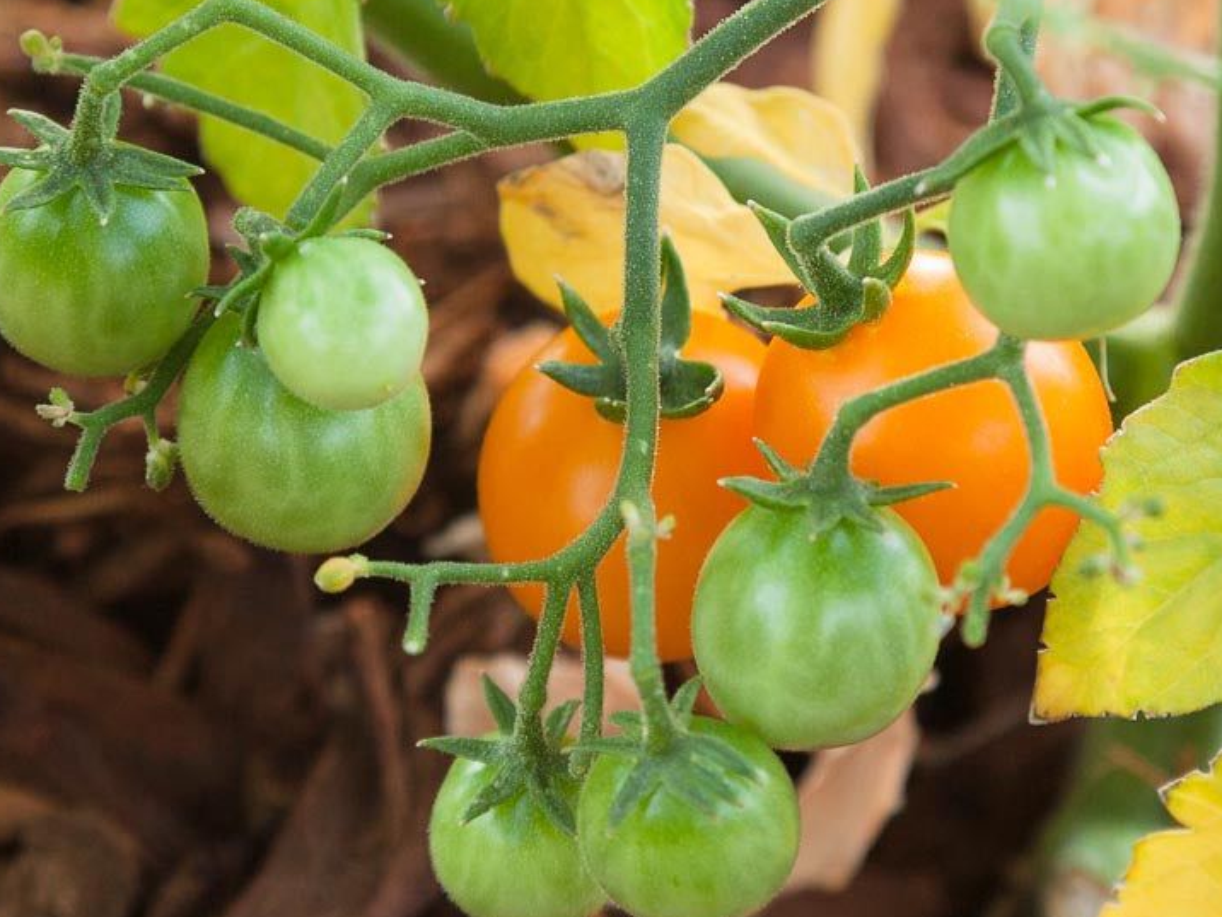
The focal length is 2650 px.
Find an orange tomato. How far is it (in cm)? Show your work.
Pixel: (946, 422)
Opposite edges: (775, 340), (1089, 490)
Apparent size = sqrt((1089 - 775)**2 + (490 - 340)**2) = 348 px
Physical size ~ 3.1 cm
Depth = focal length * physical size / apparent size = 2650 * 3.1 / 348 = 23.6 cm
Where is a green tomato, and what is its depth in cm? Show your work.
Pixel: (292, 451)
Opposite edges: (180, 407), (410, 497)
Apparent size = sqrt((410 - 180)**2 + (497 - 407)**2) = 247 px
Physical size ~ 2.1 cm
Depth = focal length * physical size / apparent size = 2650 * 2.1 / 247 = 22.5 cm
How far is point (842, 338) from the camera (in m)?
0.239
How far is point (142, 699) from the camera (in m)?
0.367
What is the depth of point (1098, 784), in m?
0.340
